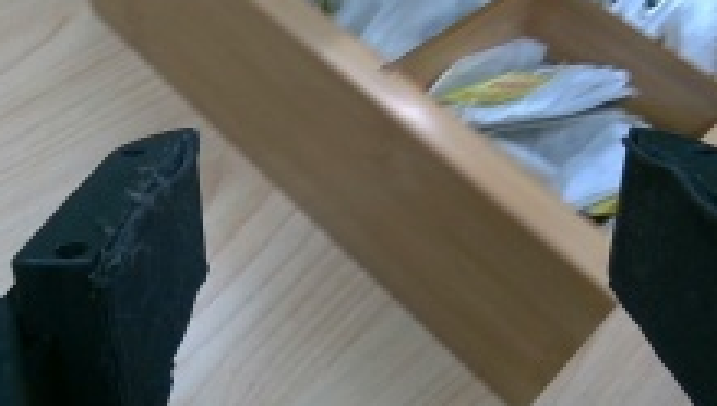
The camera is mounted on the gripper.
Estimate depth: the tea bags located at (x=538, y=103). 7.3 in.
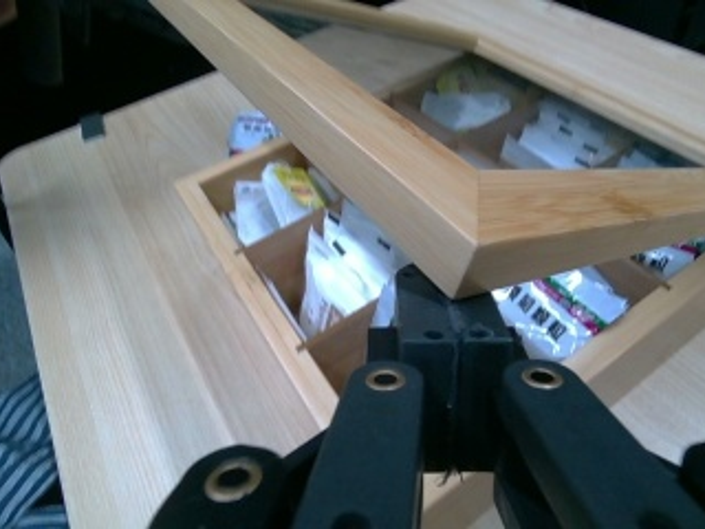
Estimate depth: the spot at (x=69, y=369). 12.1 in.
